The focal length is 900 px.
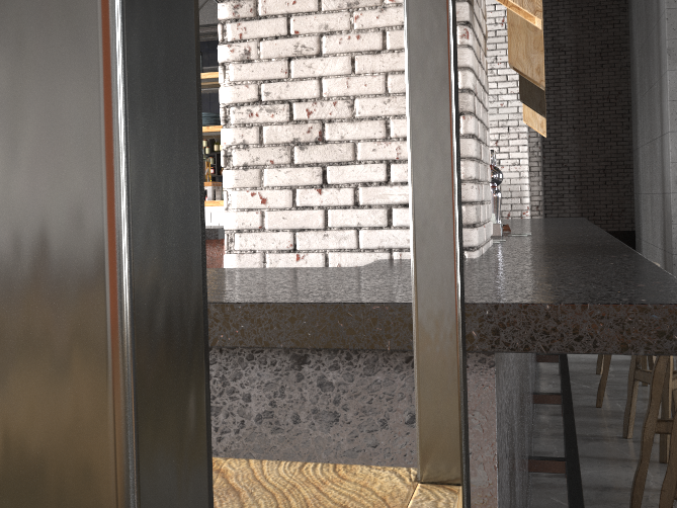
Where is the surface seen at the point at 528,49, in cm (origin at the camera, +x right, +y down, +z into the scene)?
(70, -75, 330)

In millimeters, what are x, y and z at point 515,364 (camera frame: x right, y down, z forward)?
(506, 316, 2628)

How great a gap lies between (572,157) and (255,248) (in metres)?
14.1

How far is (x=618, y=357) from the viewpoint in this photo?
23.2 ft

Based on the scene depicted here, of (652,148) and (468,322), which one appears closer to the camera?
(468,322)

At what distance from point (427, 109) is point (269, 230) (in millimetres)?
2206

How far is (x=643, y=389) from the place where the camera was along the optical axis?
5941 mm

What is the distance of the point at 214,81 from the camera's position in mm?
9882

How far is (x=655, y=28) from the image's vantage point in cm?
1010

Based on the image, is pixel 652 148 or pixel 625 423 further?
pixel 652 148

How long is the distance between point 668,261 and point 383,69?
7.73 metres

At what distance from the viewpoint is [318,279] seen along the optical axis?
7.02 feet

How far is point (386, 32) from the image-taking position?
9.10 ft

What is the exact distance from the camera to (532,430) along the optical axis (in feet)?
14.4

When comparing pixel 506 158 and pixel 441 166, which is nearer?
pixel 441 166

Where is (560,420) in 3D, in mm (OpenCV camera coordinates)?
(1236, 927, 5165)

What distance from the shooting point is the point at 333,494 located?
0.70 metres

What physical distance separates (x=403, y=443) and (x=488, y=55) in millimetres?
8360

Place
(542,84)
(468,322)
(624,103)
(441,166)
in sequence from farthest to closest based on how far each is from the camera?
(624,103) > (542,84) > (468,322) > (441,166)

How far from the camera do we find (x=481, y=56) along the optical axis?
313cm

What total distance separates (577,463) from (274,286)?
1.97 metres

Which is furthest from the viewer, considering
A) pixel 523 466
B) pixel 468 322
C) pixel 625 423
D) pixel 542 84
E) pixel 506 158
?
pixel 506 158

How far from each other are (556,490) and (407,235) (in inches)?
68.5
